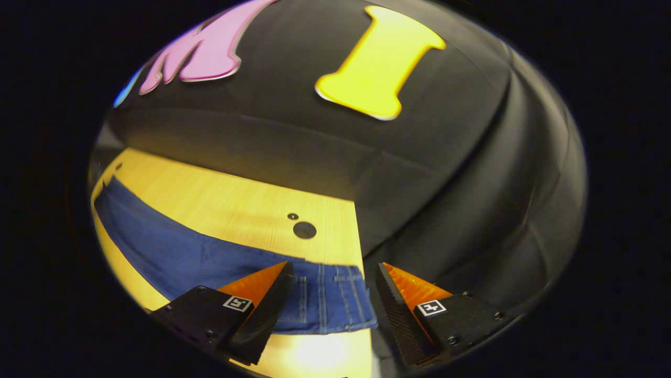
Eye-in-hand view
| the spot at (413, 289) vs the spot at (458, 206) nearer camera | the spot at (413, 289) |
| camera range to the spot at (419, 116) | 0.28 m |
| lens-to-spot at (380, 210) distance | 0.51 m |
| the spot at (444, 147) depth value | 0.34 m |
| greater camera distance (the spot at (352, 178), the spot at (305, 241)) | the spot at (352, 178) |
